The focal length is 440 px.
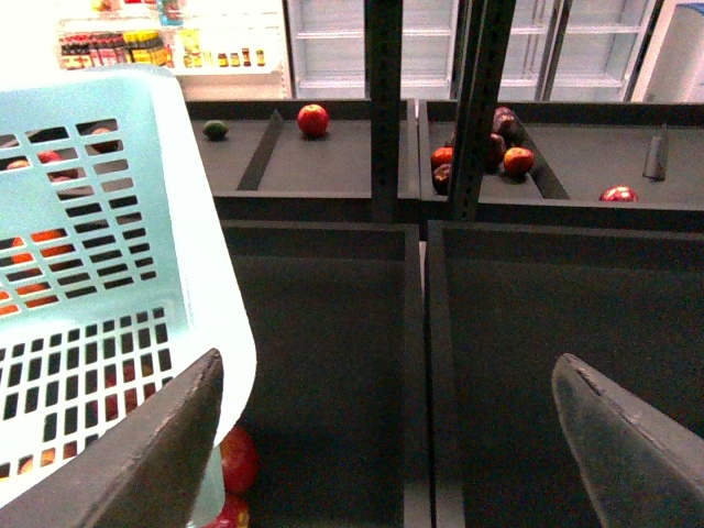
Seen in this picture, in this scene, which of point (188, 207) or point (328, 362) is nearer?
point (188, 207)

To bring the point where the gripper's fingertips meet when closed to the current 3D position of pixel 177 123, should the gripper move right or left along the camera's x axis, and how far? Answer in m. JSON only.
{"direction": "left", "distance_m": 0.107}

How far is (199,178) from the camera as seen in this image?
0.698 feet

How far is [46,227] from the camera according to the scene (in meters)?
0.321

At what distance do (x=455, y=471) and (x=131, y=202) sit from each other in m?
0.389

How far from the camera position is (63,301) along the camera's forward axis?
0.361m

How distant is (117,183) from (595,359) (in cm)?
63.1

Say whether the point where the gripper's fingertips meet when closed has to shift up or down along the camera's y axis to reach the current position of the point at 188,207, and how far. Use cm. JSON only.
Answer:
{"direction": "up", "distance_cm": 5.1}

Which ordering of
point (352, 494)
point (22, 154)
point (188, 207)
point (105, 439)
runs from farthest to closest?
point (352, 494), point (22, 154), point (188, 207), point (105, 439)

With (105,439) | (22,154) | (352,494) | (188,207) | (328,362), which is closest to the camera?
(105,439)

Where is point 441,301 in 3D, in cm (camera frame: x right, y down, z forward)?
(13.7, 5.0, 67.0)

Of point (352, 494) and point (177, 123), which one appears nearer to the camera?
point (177, 123)

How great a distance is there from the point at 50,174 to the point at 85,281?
0.284 ft

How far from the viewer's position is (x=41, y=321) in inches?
14.31

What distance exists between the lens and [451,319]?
699mm

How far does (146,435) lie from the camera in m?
0.070

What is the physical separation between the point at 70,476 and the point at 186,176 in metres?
0.176

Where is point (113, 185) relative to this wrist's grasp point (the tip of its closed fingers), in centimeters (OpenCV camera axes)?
(-18.9, -8.6, 23.0)

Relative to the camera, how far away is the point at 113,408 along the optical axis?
0.328 metres

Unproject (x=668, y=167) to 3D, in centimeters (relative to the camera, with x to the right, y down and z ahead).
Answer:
(80.6, -25.8, 110.4)

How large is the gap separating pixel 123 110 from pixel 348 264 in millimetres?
528

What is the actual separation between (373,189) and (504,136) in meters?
0.638

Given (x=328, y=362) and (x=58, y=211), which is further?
(x=328, y=362)

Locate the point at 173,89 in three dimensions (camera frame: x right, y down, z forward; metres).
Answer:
(-0.114, -0.114, 0.277)

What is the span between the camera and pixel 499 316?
0.700 meters

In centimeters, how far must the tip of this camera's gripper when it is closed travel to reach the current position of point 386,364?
53.8

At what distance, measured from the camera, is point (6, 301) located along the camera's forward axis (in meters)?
0.344
